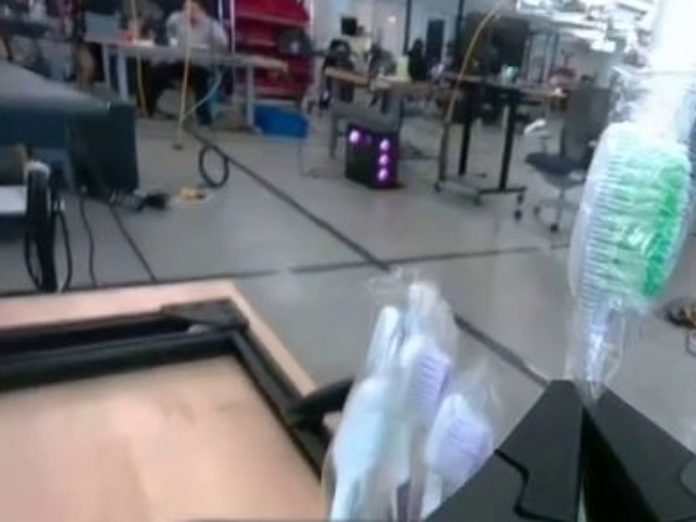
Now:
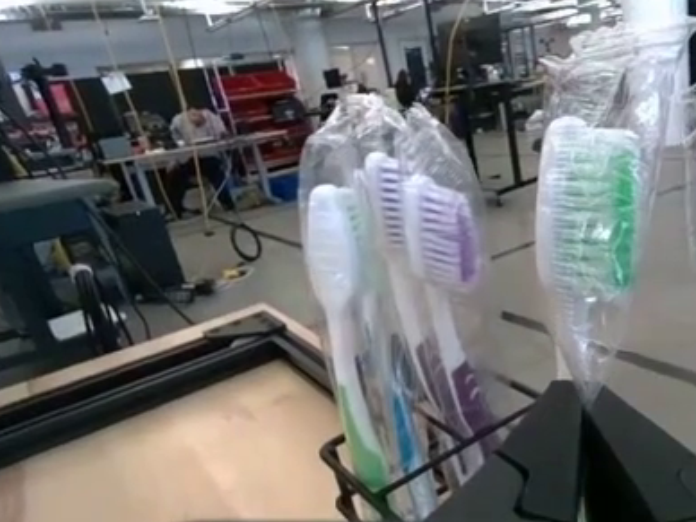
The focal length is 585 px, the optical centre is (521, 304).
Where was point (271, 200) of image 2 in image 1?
[251, 127]
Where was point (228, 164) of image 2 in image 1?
[217, 79]
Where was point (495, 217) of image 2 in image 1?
[471, 216]
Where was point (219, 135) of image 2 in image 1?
[216, 47]
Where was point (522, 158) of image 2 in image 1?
[514, 163]
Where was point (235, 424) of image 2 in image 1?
[174, 423]
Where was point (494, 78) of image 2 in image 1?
[506, 78]
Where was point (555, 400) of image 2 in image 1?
on the gripper
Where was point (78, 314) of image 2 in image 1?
[16, 194]
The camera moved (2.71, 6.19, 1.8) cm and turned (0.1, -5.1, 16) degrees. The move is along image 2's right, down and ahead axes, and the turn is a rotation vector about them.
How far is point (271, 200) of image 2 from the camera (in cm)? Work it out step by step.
Match in image 1: (251, 127)
Lens distortion: small
With the camera's turn undone = (251, 127) rotated by (-0.1, 5.1, -16) degrees = (275, 206)
Parallax in y = 206 − 200 = 6 px, too small to triangulate
Estimated depth ≈ 592.0 cm
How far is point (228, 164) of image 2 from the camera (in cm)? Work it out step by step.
Match in image 1: (217, 79)
Lens distortion: small
With the camera's turn undone = (217, 79) rotated by (-0.1, 5.1, -16) degrees = (233, 171)
Parallax in y = 171 − 164 = 7 px, too small to triangulate
Estimated depth ≈ 558.7 cm
